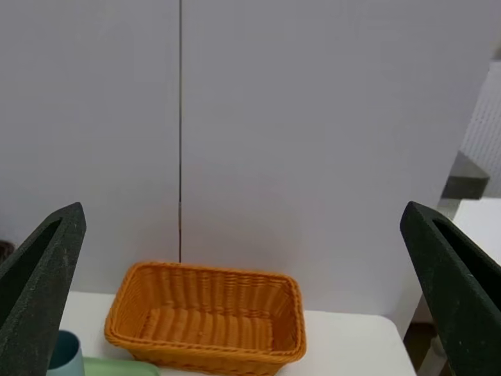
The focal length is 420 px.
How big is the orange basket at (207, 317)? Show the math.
True size ≈ 29.6 cm
Edge pixels: (109, 310), (305, 330)
Size in the image = sqrt((305 - 109)^2 + (330 - 310)^2) = 197 px
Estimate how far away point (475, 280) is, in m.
0.086
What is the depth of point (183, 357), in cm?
61.2
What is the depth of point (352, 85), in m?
0.546
